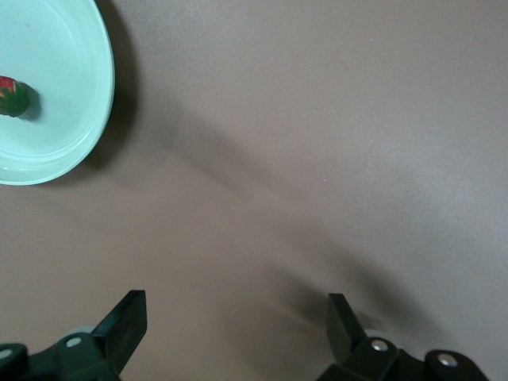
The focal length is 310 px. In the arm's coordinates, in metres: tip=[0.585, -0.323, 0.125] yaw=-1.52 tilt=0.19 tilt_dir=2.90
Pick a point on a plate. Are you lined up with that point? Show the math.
Plate: pixel (55, 47)
Spot straight below the gripper: (253, 223)
Gap right in the image ≈ -0.159 m
Gap up in the image ≈ 0.156 m
Image right, in the arm's axes = (cos(yaw), sin(yaw)) = (cos(-1.52), sin(-1.52)) = (0.051, -0.999)
Image up, in the arm's axes = (-sin(yaw), cos(yaw)) = (0.999, 0.051)
Move = gap right * image right + gap up * image up = -0.159 * (0.051, -0.999) + 0.156 * (0.999, 0.051) = (0.148, 0.167) m
Target = tip + move = (0.585, -0.323) + (0.148, 0.167) = (0.733, -0.156) m
Distance to move = sqrt(0.148^2 + 0.167^2) = 0.223 m
Lined up (within 0.02 m)? 0.223 >= 0.02, so no
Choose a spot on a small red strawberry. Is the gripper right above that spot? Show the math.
Small red strawberry: pixel (14, 101)
Spot straight below the gripper: (253, 223)
Gap right in the image ≈ -0.190 m
Gap up in the image ≈ 0.114 m
Image right, in the arm's axes = (cos(yaw), sin(yaw)) = (cos(-1.52), sin(-1.52)) = (0.051, -0.999)
Image up, in the arm's axes = (-sin(yaw), cos(yaw)) = (0.999, 0.051)
Move = gap right * image right + gap up * image up = -0.190 * (0.051, -0.999) + 0.114 * (0.999, 0.051) = (0.104, 0.196) m
Target = tip + move = (0.585, -0.323) + (0.104, 0.196) = (0.689, -0.127) m
Distance to move = sqrt(0.104^2 + 0.196^2) = 0.222 m
Lined up (within 0.02 m)? 0.222 >= 0.02, so no
